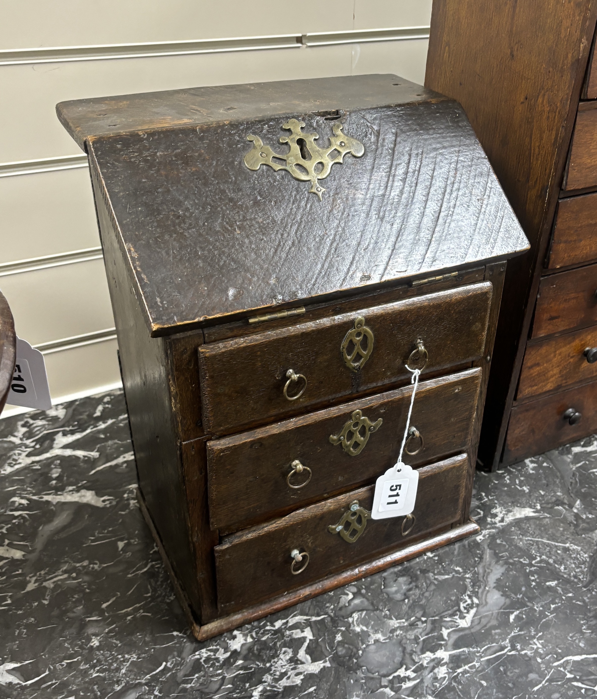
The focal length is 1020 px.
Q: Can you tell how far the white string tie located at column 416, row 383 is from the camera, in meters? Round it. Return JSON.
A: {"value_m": 0.84}
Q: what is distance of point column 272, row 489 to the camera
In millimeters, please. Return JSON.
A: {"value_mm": 826}
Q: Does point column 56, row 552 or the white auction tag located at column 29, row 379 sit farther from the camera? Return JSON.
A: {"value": "point column 56, row 552"}
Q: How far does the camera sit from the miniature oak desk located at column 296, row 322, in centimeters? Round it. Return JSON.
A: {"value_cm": 77}
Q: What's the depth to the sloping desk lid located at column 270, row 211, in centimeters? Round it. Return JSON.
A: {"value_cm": 77}
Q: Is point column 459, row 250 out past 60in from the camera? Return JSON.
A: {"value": false}
